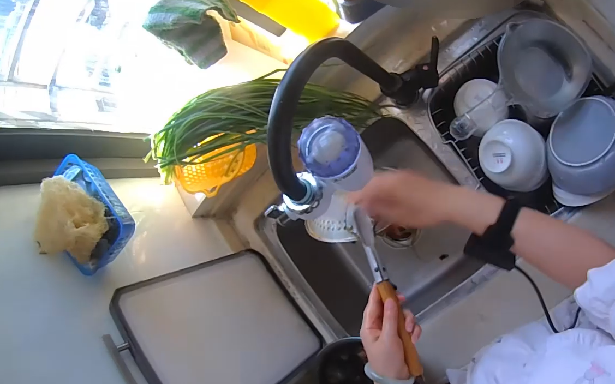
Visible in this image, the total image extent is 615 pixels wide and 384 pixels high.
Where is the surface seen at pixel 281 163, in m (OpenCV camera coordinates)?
(-0.025, -0.027, 0.325)

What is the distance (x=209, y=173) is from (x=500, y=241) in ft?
1.791

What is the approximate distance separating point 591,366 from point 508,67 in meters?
0.490

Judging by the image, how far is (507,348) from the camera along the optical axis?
0.367 metres

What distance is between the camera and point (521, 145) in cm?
45.1

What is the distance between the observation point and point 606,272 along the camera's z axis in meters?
0.221

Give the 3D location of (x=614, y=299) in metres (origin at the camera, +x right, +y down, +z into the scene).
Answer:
(0.279, 0.097, 0.199)

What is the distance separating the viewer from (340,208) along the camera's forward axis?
492mm

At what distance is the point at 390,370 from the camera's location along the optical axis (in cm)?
37.1

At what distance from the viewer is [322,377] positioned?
1.907 ft

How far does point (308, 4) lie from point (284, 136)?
0.278 m

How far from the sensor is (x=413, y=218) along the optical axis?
0.387 metres

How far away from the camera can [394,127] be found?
778 millimetres

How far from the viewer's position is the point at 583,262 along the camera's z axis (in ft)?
0.860

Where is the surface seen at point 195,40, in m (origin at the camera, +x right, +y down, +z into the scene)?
(-0.153, -0.196, 0.390)
